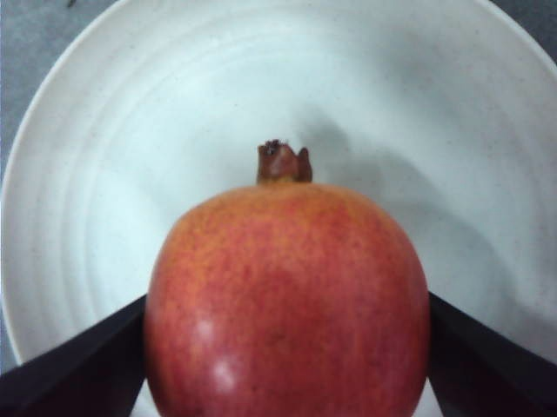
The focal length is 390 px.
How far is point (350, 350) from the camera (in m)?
0.075
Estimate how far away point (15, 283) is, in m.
0.141
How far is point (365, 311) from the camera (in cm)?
7.8
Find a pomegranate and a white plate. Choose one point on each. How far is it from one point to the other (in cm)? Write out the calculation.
Pomegranate: at (287, 295), depth ≈ 7.6 cm
White plate: at (105, 130), depth ≈ 15.1 cm
Offset across the image ≈ 8.3 cm
Depth offset = 15.1 - 7.6 = 7.5 cm
Total distance = √(offset across the image² + depth offset²) = √(8.3² + 7.5²) = 11.2 cm
